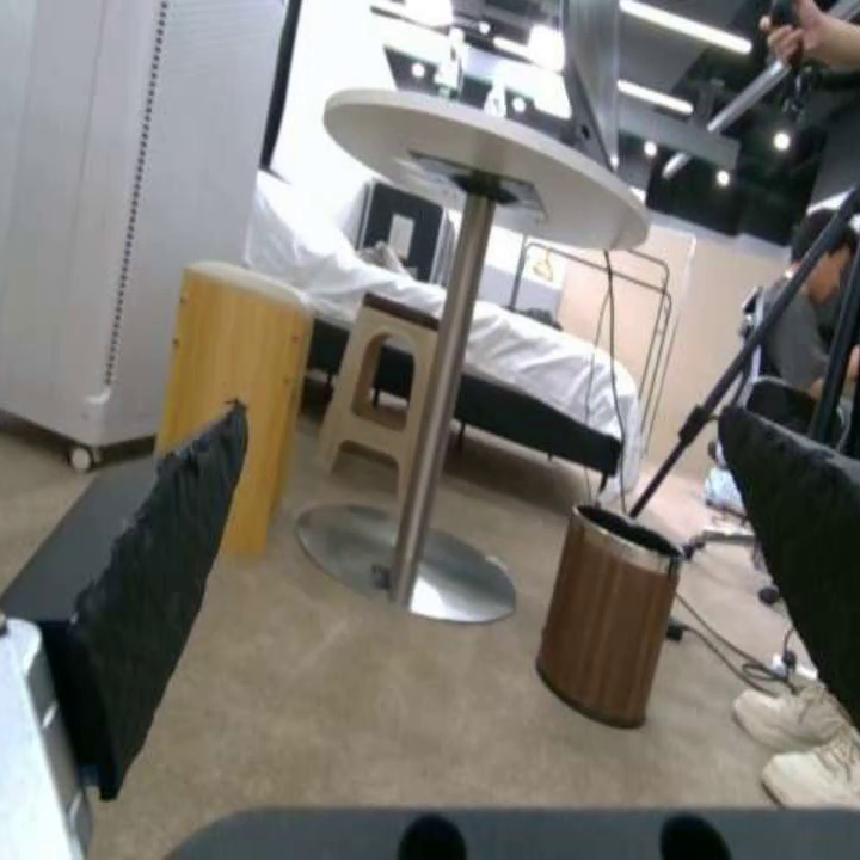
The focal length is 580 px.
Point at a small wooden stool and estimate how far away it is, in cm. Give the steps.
Location: (241, 344)
Edge pixels: (166, 397), (297, 418)
Size in pixels = √((297 - 166)² + (418 - 397)²) = 133 px
True size ≈ 22.8 cm
Depth = focal length · true size / size in pixels = 580 · 22.8 / 133 = 99.4 cm
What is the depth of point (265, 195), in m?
2.19
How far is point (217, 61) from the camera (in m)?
1.24
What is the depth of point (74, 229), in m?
1.04
